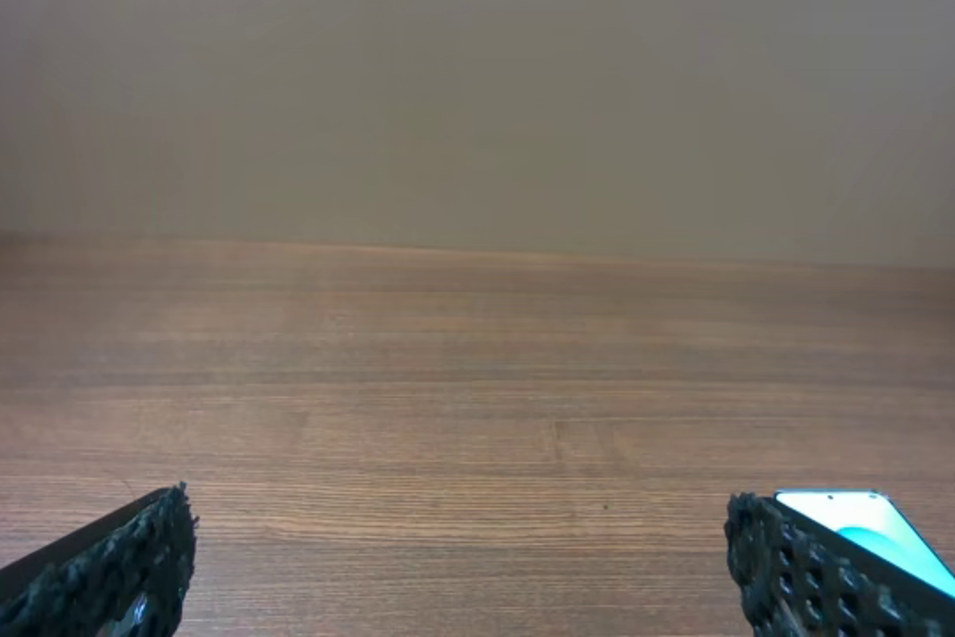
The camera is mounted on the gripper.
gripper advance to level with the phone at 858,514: 169 millimetres
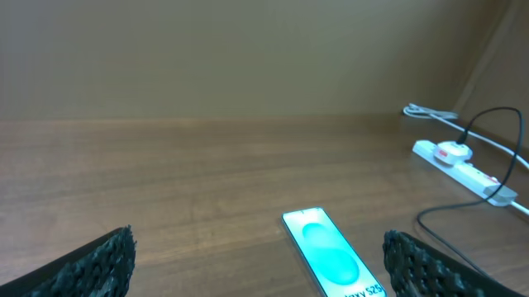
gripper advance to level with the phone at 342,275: 142 millimetres
